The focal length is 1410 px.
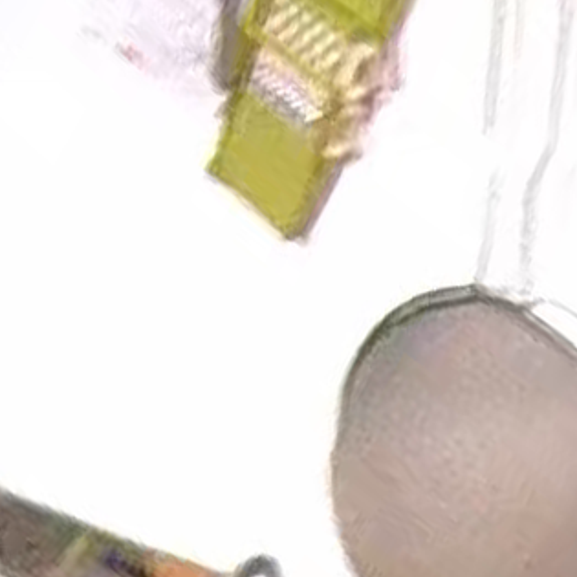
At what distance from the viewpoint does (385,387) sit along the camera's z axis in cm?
94.9

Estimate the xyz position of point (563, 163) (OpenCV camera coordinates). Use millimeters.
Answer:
(163, -74, 833)

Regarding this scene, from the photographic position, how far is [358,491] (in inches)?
38.58

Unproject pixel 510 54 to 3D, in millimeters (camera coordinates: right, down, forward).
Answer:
(135, -143, 864)

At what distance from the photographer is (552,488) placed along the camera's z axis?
0.893 m

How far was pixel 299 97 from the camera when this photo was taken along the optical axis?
0.980 meters

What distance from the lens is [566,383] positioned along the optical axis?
870mm

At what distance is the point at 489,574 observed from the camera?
93.1 cm

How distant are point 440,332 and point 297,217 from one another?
0.481 feet

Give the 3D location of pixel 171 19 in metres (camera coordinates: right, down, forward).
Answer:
(-0.083, -0.192, 1.028)

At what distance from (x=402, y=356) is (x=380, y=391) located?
0.031 metres

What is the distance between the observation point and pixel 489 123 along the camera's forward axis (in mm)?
878

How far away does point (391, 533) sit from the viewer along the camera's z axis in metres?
0.964

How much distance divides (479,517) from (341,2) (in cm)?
34.9

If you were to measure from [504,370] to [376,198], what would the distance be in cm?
17.2

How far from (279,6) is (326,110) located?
79 mm

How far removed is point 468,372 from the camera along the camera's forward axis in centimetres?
91.5
